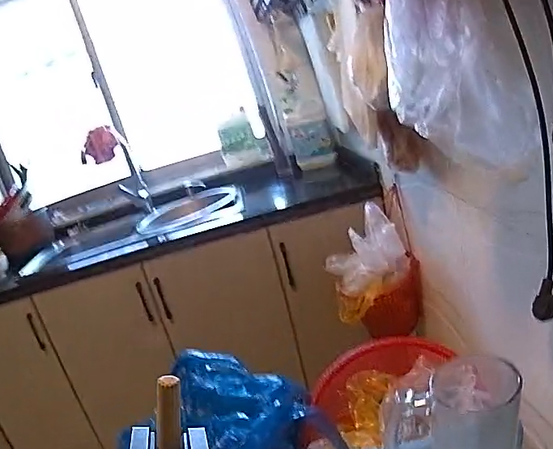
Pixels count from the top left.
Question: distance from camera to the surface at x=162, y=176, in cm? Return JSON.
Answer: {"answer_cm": 191.7}

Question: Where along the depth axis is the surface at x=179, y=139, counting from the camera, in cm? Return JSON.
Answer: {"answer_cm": 191.7}

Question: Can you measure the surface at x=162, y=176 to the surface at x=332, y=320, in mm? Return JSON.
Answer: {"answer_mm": 899}

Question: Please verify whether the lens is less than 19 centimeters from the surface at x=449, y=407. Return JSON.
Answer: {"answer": false}

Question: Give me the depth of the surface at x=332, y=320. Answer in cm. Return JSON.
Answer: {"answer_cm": 145.3}

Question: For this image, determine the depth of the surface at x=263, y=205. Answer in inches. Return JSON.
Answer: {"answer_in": 56.6}

